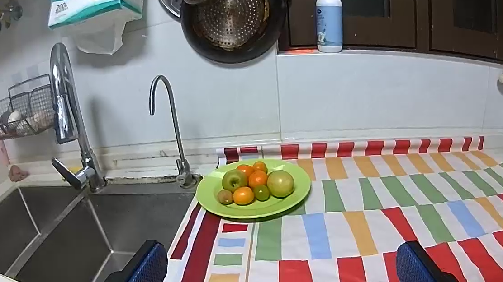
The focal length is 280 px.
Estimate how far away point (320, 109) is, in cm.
64.3
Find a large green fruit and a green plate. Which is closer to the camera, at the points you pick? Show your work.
Large green fruit: pixel (280, 183), depth ≈ 49.2 cm
Green plate: pixel (210, 185), depth ≈ 54.8 cm
Depths: 49.2 < 54.8
Answer: large green fruit
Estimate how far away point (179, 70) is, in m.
0.597
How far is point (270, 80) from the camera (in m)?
0.613
